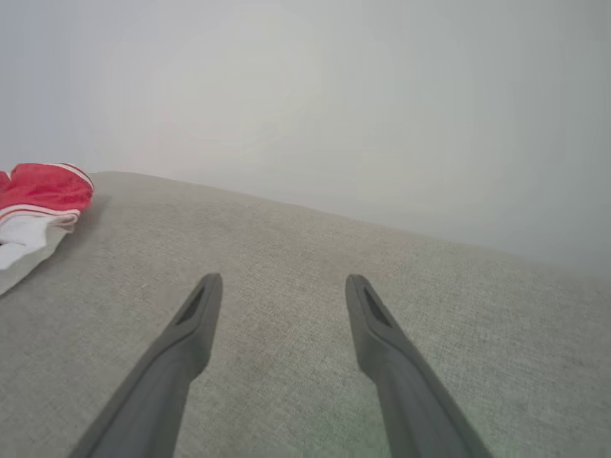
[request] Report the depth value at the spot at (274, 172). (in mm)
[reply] Its depth is about 538 mm.
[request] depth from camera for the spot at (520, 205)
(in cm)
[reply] That's 39.5 cm.
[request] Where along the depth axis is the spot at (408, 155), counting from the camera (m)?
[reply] Close to 0.428 m.
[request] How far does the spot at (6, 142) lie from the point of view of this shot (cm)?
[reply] Depth: 76.0 cm.
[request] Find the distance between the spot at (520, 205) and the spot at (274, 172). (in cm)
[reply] Approximately 34.8 cm.
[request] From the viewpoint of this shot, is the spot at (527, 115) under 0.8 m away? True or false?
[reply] true
